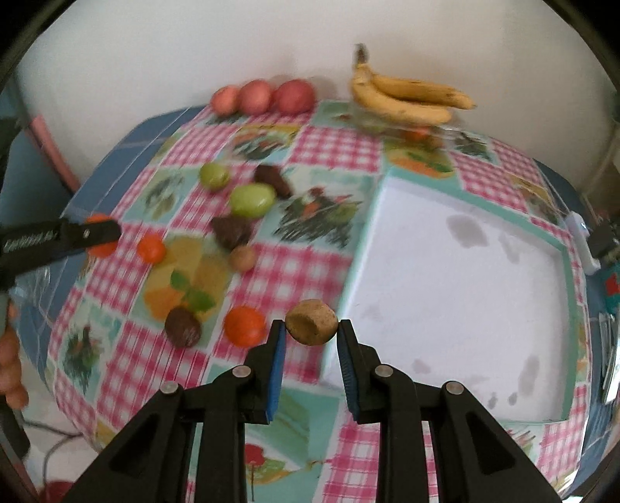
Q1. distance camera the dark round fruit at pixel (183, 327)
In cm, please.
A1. About 18 centimetres.

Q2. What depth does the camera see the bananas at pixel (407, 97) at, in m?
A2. About 0.28 metres.

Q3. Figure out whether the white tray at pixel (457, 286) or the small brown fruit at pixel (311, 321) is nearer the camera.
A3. The small brown fruit.

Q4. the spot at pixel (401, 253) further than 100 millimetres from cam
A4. Yes.

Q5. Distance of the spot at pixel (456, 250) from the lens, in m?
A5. About 0.22 metres.

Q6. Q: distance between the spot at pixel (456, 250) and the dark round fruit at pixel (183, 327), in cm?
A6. About 28 centimetres.

